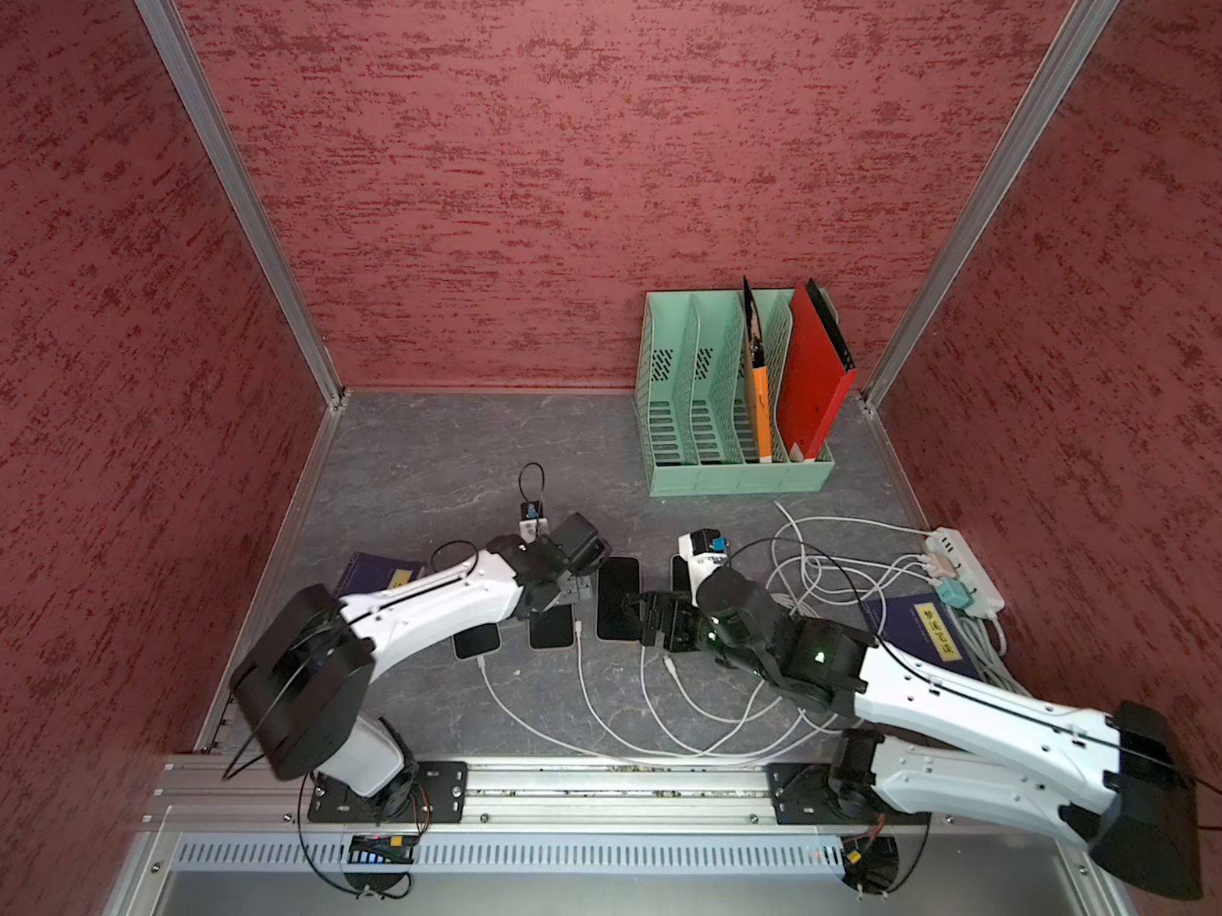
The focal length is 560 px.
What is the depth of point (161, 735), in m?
0.77
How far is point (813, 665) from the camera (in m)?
0.54
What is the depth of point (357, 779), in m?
0.59
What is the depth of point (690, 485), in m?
1.04
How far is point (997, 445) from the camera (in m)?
0.92
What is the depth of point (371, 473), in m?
1.09
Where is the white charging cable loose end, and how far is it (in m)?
(700, 708), 0.820 m
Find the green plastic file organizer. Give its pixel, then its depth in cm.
(698, 434), 115.5 cm
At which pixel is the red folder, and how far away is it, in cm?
(822, 378), 86.1 cm
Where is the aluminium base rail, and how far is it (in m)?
(610, 846), 0.719 m
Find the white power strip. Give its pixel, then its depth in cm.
(986, 600), 90.0 cm
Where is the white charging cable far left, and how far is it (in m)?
(511, 715), 0.818 m
